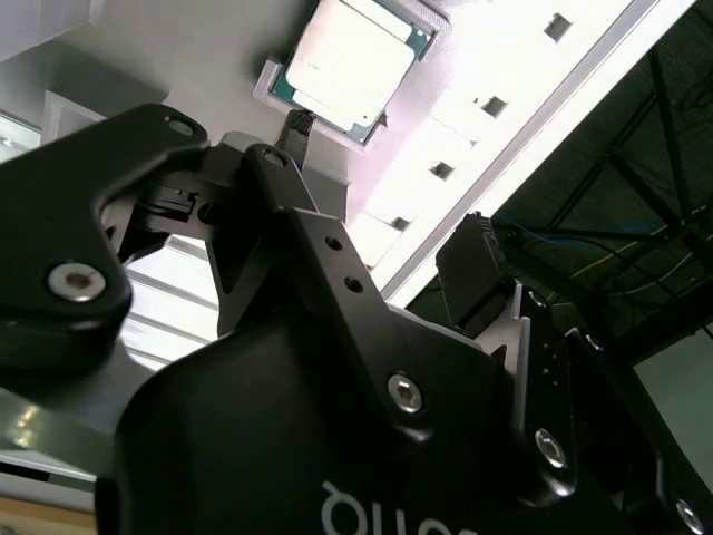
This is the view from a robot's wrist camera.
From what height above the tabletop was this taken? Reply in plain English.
The lens's height over the tabletop is 20.1 cm.
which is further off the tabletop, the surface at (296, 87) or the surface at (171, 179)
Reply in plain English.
Of the surface at (296, 87) and the surface at (171, 179), the surface at (171, 179) is higher.
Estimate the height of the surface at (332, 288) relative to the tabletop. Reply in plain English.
The surface at (332, 288) is 14.5 cm above the tabletop.
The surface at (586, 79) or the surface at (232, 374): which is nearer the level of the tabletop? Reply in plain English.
The one that's lower is the surface at (586, 79).
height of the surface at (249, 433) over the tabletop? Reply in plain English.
Relative to the tabletop, the height of the surface at (249, 433) is 17.2 cm.
